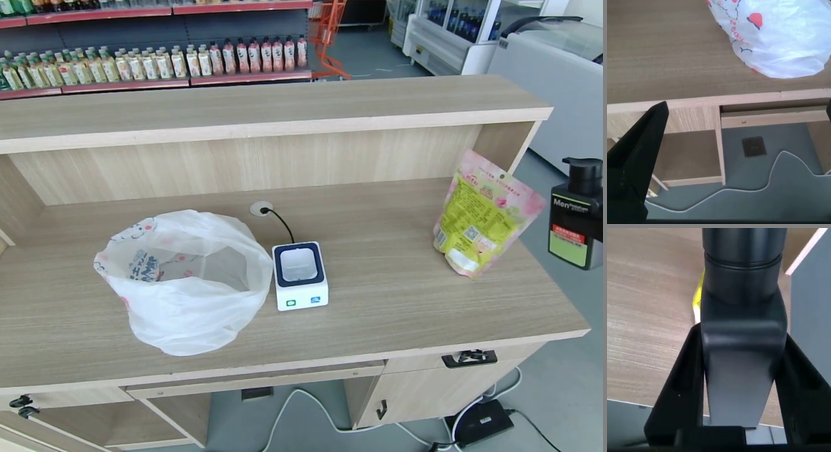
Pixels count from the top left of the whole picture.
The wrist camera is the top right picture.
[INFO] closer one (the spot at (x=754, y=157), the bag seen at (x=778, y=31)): the bag seen at (x=778, y=31)
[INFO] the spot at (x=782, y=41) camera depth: 13.5 inches
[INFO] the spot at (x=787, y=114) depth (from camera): 19.2 inches
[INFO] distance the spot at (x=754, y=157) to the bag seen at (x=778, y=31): 32.5 inches
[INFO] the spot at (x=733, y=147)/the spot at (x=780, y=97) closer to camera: the spot at (x=780, y=97)
